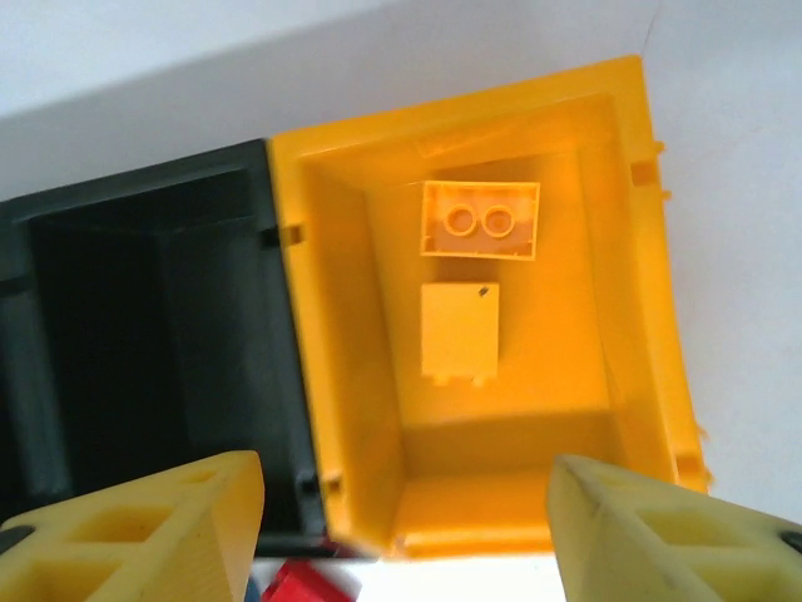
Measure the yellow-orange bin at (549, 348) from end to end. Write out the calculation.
Physical size ≈ 17.1 cm
Edge pixels: (455, 98), (529, 551)
Size in pixels = sqrt((529 - 455)^2 + (551 - 98)^2) = 459 px
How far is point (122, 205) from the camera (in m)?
0.20
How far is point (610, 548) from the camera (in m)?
0.07
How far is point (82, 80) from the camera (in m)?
0.27
